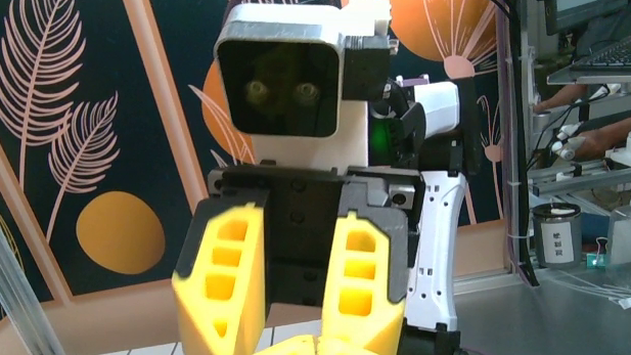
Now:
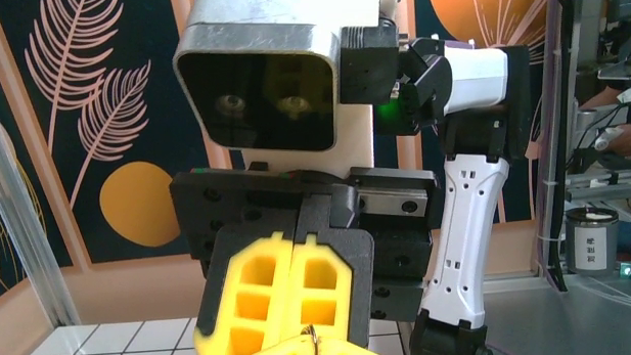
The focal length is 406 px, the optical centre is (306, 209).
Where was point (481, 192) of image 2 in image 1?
[445, 204]
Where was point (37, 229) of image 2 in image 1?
[13, 266]
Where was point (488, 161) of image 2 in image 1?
[449, 175]
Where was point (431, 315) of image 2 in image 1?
[409, 322]
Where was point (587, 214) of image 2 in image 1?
[552, 209]
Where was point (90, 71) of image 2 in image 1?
[57, 105]
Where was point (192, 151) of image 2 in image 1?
[167, 179]
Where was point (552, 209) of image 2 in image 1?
[518, 208]
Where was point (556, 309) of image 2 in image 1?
[530, 304]
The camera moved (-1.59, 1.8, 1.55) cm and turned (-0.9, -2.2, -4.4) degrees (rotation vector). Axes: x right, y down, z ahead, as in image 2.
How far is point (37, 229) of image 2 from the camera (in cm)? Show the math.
Same point in image 1: (13, 266)
Lens distortion: small
With the camera's turn undone = (13, 266) rotated by (0.9, 2.2, 4.4) degrees = (33, 237)
Disparity in y = 237 - 229 = 8 px, too small to triangulate
Depth by eye ≈ 83.1 cm
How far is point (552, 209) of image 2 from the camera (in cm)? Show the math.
Same point in image 1: (518, 208)
Lens distortion: small
With the camera's turn undone = (518, 208) rotated by (0.9, 2.2, 4.4) degrees = (538, 219)
Disparity in x = 538 - 552 = -14 px
Pixels from centre = 538 - 306 = 232 px
Depth = (focal length * move right - pixels from centre * move ahead) / disparity = (406 * (-1.59) - 232 * 1.55) / (-14) = (-645.54 - 359.6) / (-14) = -1005.14 / (-14) = 71.8 cm
